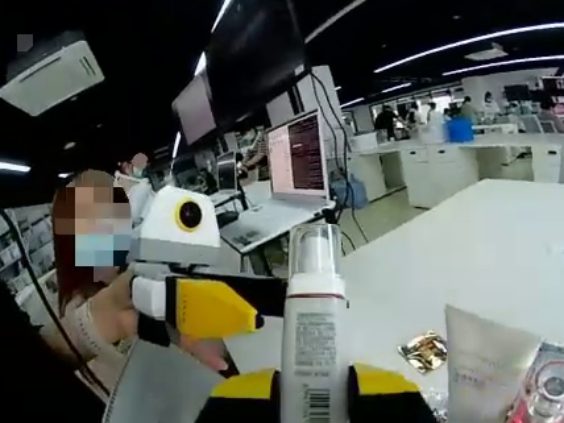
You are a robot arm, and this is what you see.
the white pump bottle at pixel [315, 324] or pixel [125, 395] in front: the white pump bottle at pixel [315, 324]
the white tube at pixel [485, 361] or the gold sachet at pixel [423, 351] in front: the white tube
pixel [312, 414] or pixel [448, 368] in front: pixel [312, 414]
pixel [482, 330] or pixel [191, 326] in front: pixel [482, 330]
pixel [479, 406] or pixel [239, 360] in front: pixel [479, 406]
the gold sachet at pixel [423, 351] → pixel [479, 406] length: 21.8cm
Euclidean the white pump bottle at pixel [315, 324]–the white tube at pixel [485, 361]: 9.8cm
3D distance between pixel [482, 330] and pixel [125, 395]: 28.2cm
